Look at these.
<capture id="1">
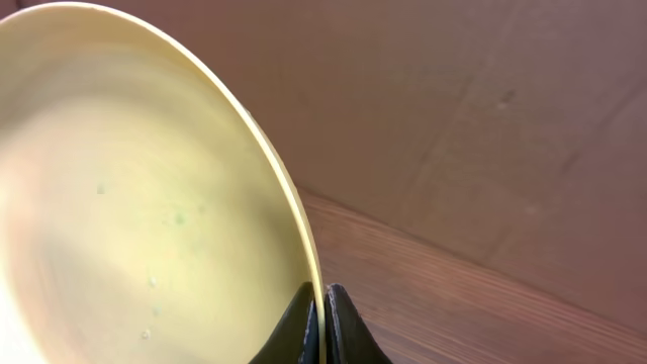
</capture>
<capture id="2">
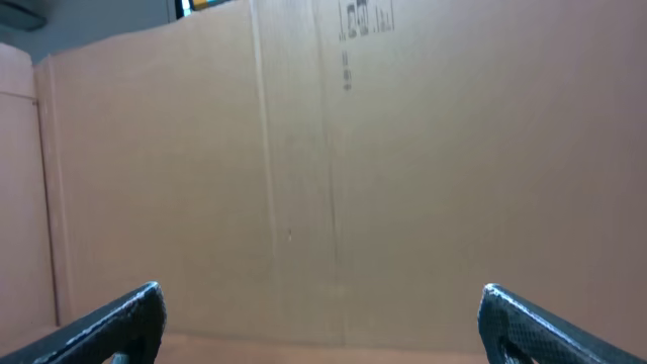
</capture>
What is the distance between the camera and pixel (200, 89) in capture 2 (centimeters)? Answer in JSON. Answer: {"answer_cm": 75}
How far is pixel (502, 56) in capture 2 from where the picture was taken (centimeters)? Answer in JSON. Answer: {"answer_cm": 58}
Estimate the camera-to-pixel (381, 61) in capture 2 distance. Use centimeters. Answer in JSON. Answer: {"answer_cm": 63}
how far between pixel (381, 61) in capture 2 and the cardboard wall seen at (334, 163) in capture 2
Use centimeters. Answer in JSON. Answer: {"answer_cm": 22}
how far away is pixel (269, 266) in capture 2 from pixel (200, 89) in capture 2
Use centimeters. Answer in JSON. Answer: {"answer_cm": 43}
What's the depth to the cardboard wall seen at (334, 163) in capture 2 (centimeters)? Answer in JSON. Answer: {"answer_cm": 67}
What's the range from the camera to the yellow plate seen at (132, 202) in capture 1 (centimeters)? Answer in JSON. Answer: {"answer_cm": 12}
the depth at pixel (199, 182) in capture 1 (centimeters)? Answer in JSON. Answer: {"answer_cm": 11}
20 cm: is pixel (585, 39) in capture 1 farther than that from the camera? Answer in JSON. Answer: {"answer": true}
